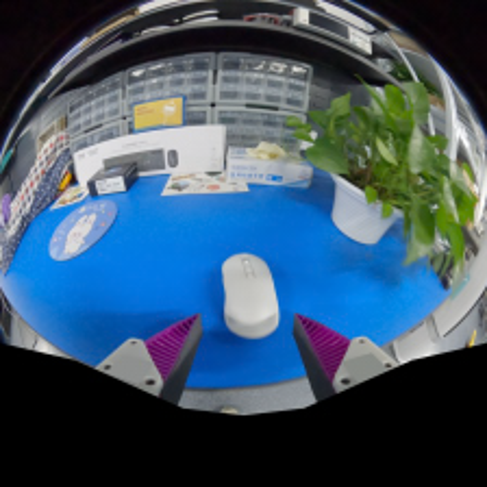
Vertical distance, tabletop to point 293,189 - 0.0 centimetres
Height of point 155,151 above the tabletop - 7.8 centimetres
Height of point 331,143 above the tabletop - 16.3 centimetres
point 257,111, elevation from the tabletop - 18.3 centimetres
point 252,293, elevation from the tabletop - 3.5 centimetres
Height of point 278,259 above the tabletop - 0.0 centimetres
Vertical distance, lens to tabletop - 21.1 centimetres
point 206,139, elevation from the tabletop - 10.0 centimetres
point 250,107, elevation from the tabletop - 19.3 centimetres
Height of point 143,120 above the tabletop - 17.5 centimetres
